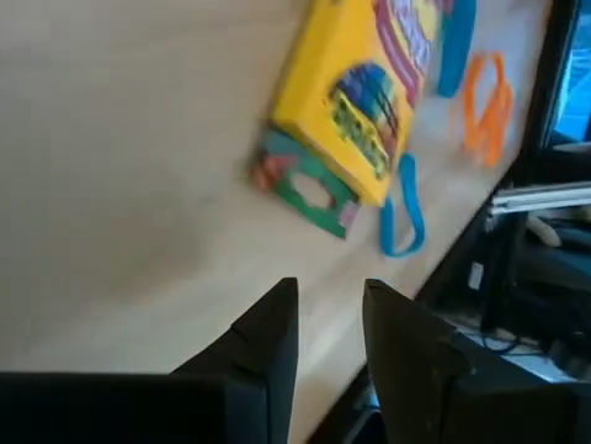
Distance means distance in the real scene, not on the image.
the spot at (95, 269) / the spot at (477, 54) distance:
25 cm.
line length the spot at (298, 189) to the spot at (397, 125):
5 cm.
the spot at (84, 226) distance from lens:
8 cm.
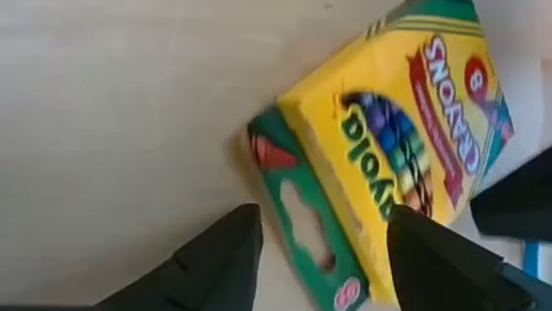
the spot at (212, 222) / the spot at (376, 203) distance:
5 cm.
line length the spot at (339, 34) to the spot at (491, 274):
8 cm.
the spot at (394, 220) distance from lens:
10 cm.
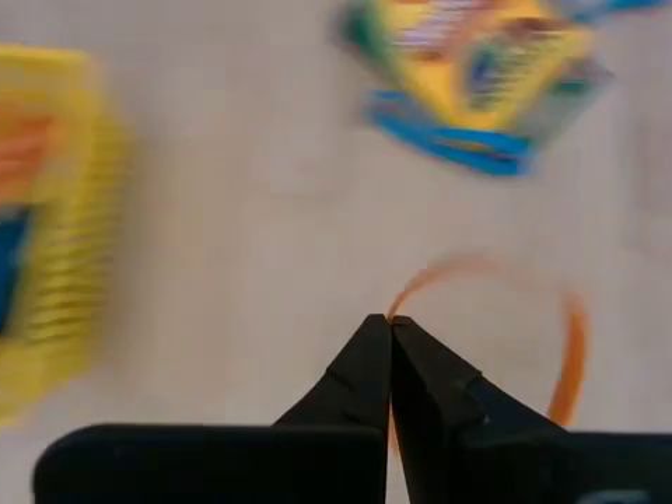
the spot at (2, 32) / the spot at (560, 185) distance:
31 cm.
line length the spot at (443, 248) to the spot at (580, 31):
12 cm.
the spot at (471, 356) distance from lens:
21 cm.
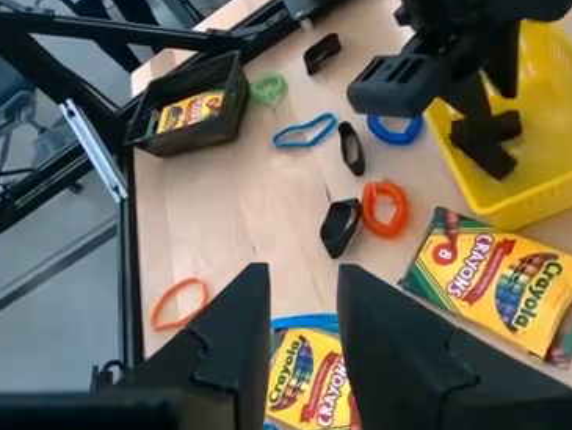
the spot at (220, 131) / the spot at (456, 72) distance:
33 cm.
line length the spot at (323, 275) to the spot at (141, 349):
21 cm.
the spot at (456, 72) distance from lens:
31 cm.
